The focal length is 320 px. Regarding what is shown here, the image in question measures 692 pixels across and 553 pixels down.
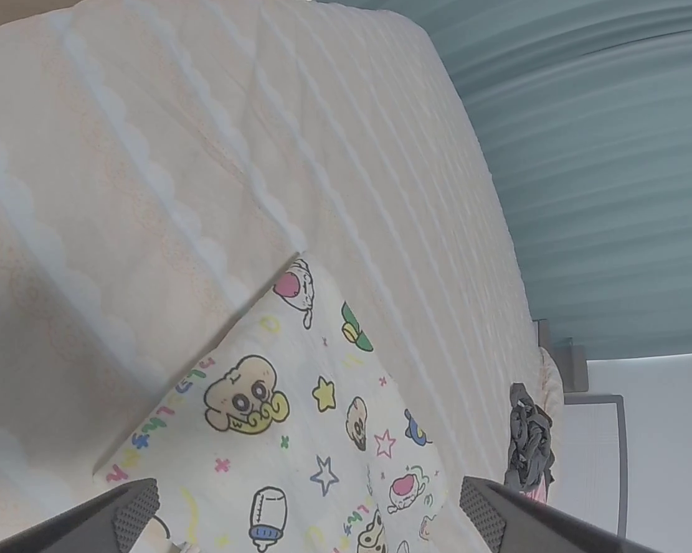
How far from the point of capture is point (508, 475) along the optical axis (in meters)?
0.708

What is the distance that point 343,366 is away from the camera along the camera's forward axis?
0.734ft

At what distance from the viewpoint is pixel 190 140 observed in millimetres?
196

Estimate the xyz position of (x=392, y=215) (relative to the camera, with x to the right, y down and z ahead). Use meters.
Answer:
(0.057, -0.075, 0.401)

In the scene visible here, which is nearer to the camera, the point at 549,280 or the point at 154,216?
the point at 154,216

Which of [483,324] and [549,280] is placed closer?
[483,324]

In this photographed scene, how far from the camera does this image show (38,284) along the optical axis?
10.8cm

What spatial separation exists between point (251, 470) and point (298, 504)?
0.128ft

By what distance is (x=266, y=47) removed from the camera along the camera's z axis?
284mm

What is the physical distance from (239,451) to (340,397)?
86 mm

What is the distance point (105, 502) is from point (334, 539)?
16.6 cm

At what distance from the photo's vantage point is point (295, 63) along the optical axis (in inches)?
12.43

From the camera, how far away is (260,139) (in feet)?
0.816

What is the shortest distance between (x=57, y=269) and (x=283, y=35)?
33.2 cm

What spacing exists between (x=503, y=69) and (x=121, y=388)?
1.562m

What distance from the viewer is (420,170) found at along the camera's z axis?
0.525 m

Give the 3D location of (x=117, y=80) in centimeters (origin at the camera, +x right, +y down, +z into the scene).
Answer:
(-13.6, -12.9, 15.9)

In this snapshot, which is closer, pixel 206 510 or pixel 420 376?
pixel 206 510

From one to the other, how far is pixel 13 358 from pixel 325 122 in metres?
0.331

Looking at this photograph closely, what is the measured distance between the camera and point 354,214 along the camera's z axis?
1.093 ft

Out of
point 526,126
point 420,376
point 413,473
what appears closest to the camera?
point 413,473

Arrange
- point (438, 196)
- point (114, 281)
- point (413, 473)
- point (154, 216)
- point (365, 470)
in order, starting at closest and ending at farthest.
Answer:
point (114, 281) < point (154, 216) < point (365, 470) < point (413, 473) < point (438, 196)

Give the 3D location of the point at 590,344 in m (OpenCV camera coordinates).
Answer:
(1.538, 0.364, 1.751)
